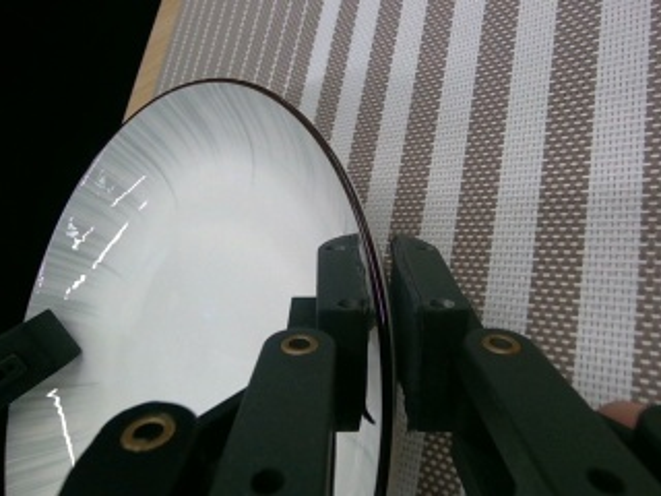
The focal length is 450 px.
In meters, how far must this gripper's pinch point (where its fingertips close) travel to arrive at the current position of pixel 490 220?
0.038

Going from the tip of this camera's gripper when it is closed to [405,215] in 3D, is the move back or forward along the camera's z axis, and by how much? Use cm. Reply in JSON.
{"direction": "forward", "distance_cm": 2.9}

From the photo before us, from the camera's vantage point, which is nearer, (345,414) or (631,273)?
(345,414)

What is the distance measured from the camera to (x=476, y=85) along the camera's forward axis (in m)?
0.138

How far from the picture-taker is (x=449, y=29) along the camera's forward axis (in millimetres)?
151

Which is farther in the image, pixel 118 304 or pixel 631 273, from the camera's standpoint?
pixel 118 304

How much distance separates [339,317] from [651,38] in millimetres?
106

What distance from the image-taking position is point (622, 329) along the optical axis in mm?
96

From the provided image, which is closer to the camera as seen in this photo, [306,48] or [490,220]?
[490,220]

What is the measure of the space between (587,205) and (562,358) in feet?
0.123

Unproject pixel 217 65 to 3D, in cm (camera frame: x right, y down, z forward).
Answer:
(-6.3, -10.2, 25.0)

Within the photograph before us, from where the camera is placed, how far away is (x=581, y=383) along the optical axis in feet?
0.323

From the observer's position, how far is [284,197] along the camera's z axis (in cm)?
15.2

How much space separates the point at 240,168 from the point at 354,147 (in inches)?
1.66

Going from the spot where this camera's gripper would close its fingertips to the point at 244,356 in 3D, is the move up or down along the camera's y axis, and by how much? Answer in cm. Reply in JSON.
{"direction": "down", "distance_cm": 3.1}

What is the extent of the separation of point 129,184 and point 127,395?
9.1 cm

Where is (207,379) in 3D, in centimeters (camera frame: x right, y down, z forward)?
(-4.5, 4.9, 16.7)

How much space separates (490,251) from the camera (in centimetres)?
12.0

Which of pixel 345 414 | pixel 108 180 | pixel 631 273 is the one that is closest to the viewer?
pixel 345 414

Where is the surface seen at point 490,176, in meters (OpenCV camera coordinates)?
(0.045, -0.020, 0.126)

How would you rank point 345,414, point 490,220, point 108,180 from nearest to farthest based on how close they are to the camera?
point 345,414
point 490,220
point 108,180

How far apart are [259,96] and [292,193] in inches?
1.25

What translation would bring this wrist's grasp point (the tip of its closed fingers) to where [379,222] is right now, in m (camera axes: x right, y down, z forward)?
(0.005, -0.015, 0.035)

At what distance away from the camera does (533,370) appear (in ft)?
0.203

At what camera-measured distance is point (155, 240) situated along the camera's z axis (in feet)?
0.656

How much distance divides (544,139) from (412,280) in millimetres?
66

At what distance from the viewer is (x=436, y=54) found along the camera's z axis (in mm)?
151
